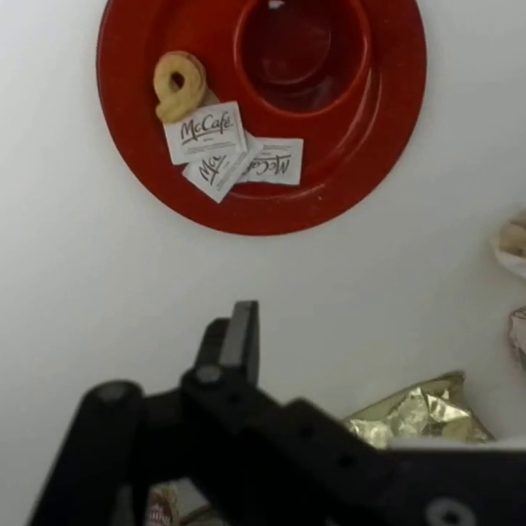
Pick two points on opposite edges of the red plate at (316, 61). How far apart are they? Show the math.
Real size ≈ 25.1 cm
Edges: (106, 117), (417, 117)
Apparent size = 417 - 106 = 311 px
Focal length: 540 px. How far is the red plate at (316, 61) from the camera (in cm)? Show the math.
Distance from the camera = focal length × real size / apparent size = 540 × 25.1 / 311 = 43.6 cm
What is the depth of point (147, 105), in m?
0.423
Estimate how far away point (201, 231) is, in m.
0.498
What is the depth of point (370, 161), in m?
0.464
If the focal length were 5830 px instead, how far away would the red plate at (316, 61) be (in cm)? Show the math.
Distance from the camera = focal length × real size / apparent size = 5830 × 25.1 / 311 = 470.5 cm
